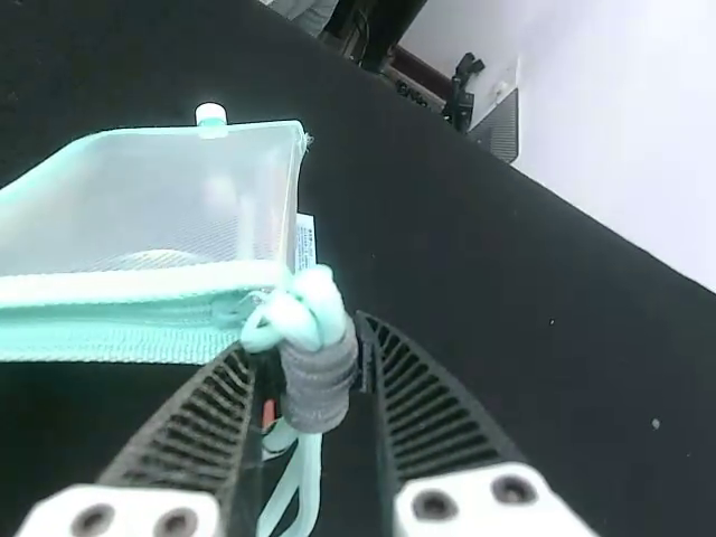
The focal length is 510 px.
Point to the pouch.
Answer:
(145, 241)

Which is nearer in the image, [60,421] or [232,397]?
[232,397]

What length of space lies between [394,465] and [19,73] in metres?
0.335

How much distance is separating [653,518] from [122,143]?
17.70 inches

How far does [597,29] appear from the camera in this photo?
3.367ft

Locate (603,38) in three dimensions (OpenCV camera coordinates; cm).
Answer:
(49.7, -43.9, 100.7)

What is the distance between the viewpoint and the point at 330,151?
0.398 m

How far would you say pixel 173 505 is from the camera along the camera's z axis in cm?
7.4

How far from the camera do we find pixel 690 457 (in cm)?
42.5

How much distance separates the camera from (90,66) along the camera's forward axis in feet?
1.088

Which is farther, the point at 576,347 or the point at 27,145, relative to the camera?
the point at 576,347

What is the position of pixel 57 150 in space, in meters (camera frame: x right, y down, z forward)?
(-0.169, -0.063, 0.293)

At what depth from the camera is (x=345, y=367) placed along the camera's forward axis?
11.9 centimetres

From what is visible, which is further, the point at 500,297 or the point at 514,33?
the point at 514,33

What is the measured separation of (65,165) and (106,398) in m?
0.132

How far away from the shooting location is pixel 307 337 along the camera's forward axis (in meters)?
0.113

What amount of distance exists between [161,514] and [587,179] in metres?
0.984

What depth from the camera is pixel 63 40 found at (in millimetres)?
331
